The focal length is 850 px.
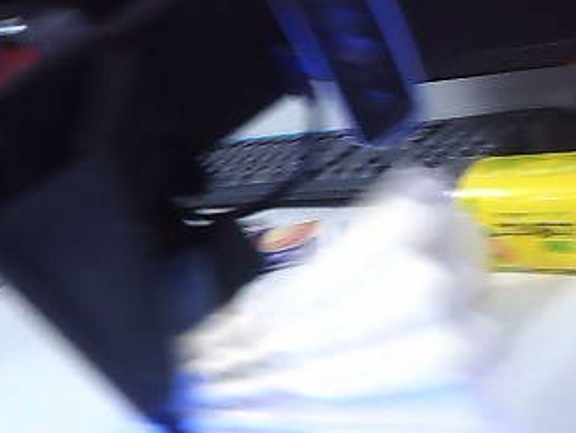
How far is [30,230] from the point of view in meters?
0.188

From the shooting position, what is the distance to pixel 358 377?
0.494ft

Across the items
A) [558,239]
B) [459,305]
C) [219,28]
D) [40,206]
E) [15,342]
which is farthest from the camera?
[15,342]

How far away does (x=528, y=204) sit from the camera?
0.452m

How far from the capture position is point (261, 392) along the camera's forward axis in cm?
15.8

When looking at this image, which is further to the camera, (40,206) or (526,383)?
(526,383)

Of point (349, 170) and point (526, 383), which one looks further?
point (349, 170)

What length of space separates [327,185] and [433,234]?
1.620ft

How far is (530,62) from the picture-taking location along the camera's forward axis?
1.795ft

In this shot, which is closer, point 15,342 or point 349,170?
point 15,342

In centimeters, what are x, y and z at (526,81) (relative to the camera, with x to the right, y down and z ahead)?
(18.1, -10.2, 65.0)

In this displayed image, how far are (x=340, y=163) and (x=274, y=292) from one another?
1.665ft

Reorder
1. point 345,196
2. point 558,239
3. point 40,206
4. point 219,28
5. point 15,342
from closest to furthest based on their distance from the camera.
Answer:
point 40,206
point 219,28
point 558,239
point 15,342
point 345,196

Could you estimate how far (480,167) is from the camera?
0.487 meters

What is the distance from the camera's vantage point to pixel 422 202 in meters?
0.154

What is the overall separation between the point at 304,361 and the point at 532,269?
1.126ft

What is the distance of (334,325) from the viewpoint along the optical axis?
0.154m

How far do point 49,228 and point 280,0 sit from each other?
0.282ft

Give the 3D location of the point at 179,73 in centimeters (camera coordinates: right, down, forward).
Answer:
(-3.0, -4.0, 23.8)

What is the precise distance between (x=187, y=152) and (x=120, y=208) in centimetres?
6.5

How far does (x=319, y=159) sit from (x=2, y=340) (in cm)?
28.3

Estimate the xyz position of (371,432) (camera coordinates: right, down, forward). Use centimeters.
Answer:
(1.5, 3.8, 14.8)

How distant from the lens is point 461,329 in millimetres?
147
